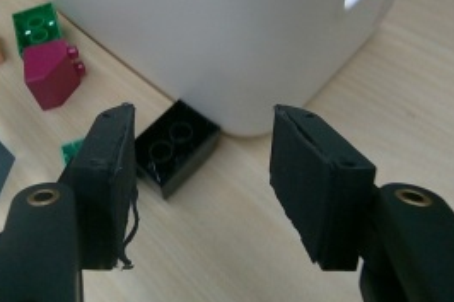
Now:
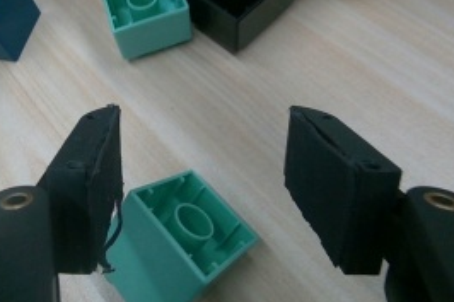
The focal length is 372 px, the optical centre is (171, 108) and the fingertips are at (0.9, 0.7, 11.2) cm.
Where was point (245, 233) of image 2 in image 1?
out of view
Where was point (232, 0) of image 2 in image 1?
[160, 165]
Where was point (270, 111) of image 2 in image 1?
[189, 249]
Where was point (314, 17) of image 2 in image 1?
[226, 166]
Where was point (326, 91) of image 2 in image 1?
[230, 231]
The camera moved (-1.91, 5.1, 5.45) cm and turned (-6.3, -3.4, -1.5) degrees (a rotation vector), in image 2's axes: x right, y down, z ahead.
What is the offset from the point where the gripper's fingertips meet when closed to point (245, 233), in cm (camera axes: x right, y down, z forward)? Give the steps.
Match in image 1: out of view, so can't triangulate
Depth ≈ 11.6 cm
Right of the camera = (x - centre x) × depth / focal length = (245 - 171) × 11.6 / 372 = 2.3 cm
Down from the camera = (y - centre y) × depth / focal length = (233 - 108) × 11.6 / 372 = 3.9 cm
Offset = (right, down, depth) - fingertips = (2.3, 3.9, 11.6) - (0.9, 0.7, 11.2) = (1.4, 3.2, 0.4) cm
Between the fingers? no
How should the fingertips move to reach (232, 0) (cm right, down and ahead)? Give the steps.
Match in image 1: (160, 165)
Lens distortion: small
With the camera's turn undone = (160, 165) rotated by (6.3, 3.4, 1.5) degrees = (181, 124)
Shift in y = 124 - 0 = 124 px
Pixels from centre = 124 - 108 = 16 px
Depth = (focal length × move down - pixels from centre × move ahead) / shift = (372 × 5.1 - 16 × 5.45) / 124 = (1897.2 - 87.2) / 124 = 1810 / 124 = 14.6 cm
Right of the camera = (x - centre x) × depth / focal length = (232 - 171) × 14.6 / 372 = 2.4 cm
Down from the camera = (y - centre y) × depth / focal length = (0 - 108) × 14.6 / 372 = -4.2 cm
Offset = (right, down, depth) - fingertips = (2.4, -4.2, 14.6) - (0.9, 0.7, 11.2) = (1.5, -4.9, 3.4) cm
Between the fingers? no
